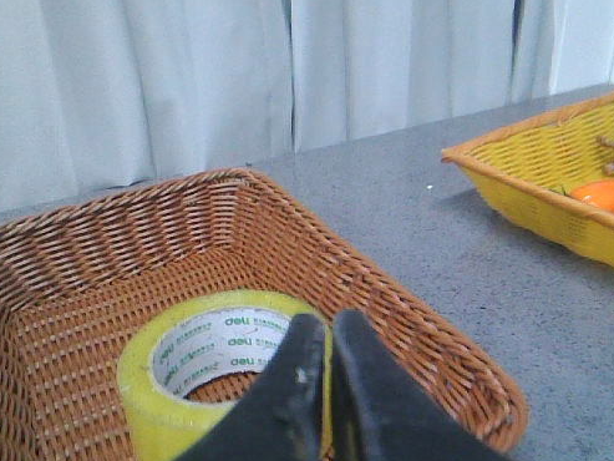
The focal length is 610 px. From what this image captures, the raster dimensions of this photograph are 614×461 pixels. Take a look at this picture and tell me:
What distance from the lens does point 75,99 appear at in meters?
0.594

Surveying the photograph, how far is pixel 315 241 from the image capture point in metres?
0.420

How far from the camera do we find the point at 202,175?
506mm

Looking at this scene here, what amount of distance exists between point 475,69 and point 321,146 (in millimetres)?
244

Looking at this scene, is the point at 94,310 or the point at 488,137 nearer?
the point at 94,310

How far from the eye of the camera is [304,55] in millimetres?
669

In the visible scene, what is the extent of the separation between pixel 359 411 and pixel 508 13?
0.817m

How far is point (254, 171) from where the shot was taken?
50.8 centimetres

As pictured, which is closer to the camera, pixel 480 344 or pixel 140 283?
pixel 480 344

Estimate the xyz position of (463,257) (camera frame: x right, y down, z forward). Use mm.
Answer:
(131, 22, 511)

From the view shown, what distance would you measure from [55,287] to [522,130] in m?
0.431

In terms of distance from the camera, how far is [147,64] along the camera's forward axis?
63.1 cm

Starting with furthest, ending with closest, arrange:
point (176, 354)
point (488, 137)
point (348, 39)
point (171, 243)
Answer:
point (348, 39) → point (488, 137) → point (171, 243) → point (176, 354)

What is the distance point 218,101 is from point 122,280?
0.812 feet

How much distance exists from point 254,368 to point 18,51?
1.236 feet

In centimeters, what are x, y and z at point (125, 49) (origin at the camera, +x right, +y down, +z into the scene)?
(-17.7, -17.6, 60.0)

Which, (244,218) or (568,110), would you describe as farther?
(568,110)

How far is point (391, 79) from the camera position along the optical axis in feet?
2.457

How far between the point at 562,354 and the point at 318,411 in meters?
0.365

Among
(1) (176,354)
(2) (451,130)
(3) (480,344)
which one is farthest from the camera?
(2) (451,130)

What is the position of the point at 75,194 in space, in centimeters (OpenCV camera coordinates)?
(-23.8, -3.7, 64.1)

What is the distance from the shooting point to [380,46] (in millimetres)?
720

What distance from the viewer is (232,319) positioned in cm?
35.6
